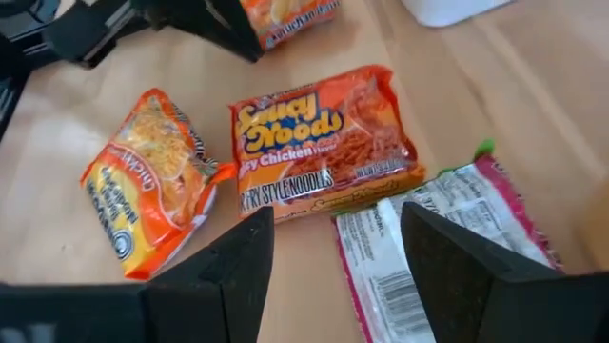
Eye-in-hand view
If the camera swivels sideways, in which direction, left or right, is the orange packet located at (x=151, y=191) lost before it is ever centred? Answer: Right.
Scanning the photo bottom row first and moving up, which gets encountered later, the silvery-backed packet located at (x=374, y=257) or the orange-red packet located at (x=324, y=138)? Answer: The orange-red packet.
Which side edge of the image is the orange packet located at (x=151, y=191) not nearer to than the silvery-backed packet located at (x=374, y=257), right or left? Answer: Right.
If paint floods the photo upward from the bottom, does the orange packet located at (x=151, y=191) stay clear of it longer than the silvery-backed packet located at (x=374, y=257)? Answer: Yes.
